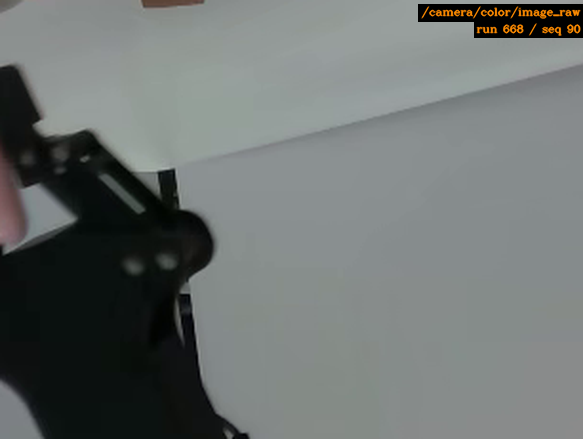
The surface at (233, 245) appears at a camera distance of 0.98 m.
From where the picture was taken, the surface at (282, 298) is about 0.96 m away.
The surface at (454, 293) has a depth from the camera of 0.90 m.
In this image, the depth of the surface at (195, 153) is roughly 0.99 m.
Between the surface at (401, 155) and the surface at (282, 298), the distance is 0.15 m.
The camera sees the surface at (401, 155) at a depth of 0.93 m.
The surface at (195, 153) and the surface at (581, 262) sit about 0.34 m from each other.
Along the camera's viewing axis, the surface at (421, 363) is 0.91 m out.
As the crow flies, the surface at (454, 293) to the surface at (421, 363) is 0.06 m.
